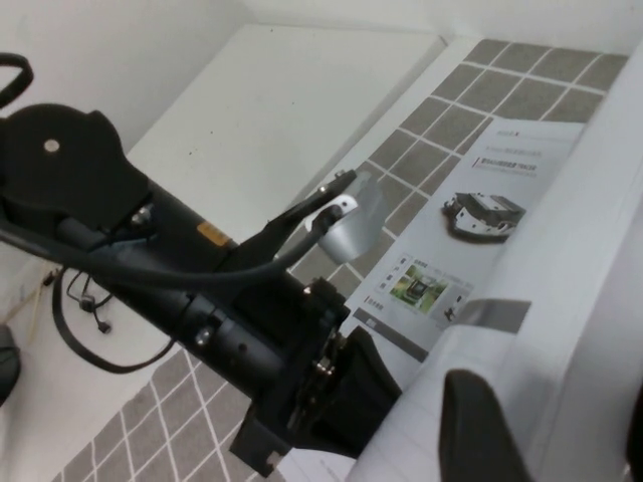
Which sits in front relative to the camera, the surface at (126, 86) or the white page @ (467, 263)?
the white page @ (467, 263)
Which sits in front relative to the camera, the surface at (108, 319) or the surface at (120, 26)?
the surface at (108, 319)
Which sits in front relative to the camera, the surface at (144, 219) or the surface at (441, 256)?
the surface at (144, 219)
